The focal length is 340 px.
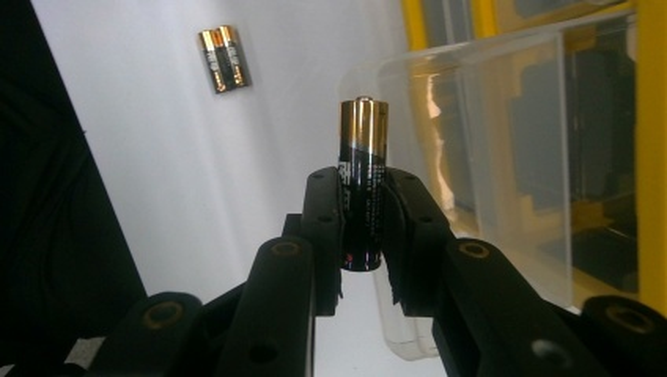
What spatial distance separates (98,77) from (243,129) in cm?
12.1

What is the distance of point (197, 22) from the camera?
0.278 metres

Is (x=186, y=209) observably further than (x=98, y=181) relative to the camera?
No

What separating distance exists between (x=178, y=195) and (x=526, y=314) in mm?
303

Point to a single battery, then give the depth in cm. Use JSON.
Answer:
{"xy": [362, 189], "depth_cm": 10.1}

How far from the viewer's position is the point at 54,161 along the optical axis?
0.371 meters

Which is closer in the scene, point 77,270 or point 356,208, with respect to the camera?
point 356,208

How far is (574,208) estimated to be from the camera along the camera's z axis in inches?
8.73

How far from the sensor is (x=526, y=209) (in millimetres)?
210

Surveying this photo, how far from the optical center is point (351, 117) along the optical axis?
9.8cm

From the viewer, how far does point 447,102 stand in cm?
26.8

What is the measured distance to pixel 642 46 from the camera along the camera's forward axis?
0.371 feet

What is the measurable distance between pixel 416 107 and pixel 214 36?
0.586 feet

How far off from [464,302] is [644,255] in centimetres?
11.8

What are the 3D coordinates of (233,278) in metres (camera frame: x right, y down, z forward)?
(-0.096, 0.087, 0.329)

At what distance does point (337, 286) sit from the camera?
8.1cm

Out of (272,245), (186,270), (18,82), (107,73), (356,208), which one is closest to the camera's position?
(272,245)

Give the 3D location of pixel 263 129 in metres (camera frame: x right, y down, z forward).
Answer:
(-0.061, -0.052, 0.303)
